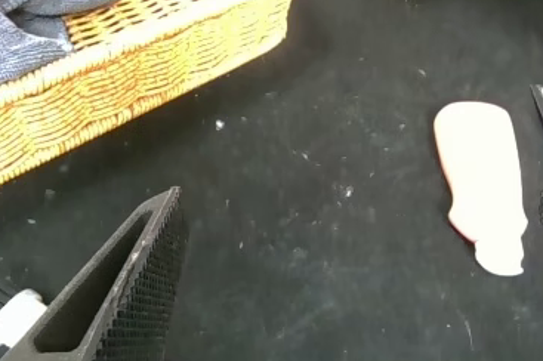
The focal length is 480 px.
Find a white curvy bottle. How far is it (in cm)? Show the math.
Location: (477, 148)
Edges: (469, 102), (497, 274)
Apparent span = sqrt((497 - 469)^2 + (274 - 102)^2) = 174 px
Physical span: about 11.6 cm
Distance from the camera = focal length * physical span / apparent span = 480 * 11.6 / 174 = 32.0 cm
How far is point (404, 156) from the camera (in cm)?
32.1
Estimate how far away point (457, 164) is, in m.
0.306
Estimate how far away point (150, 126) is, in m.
0.280
